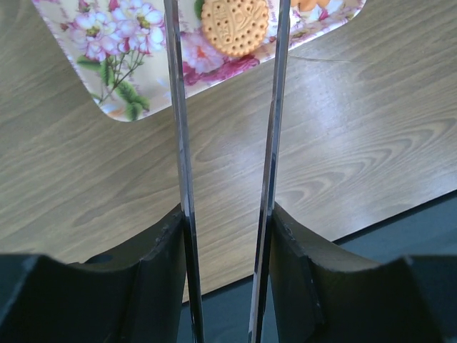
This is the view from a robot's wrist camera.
To reach the dotted orange cookie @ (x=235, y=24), what x, y, z offset in cm should be added to the fingertip position? Axes are the camera's: x forward, y right, z down.
(4.6, 0.5, -12.2)
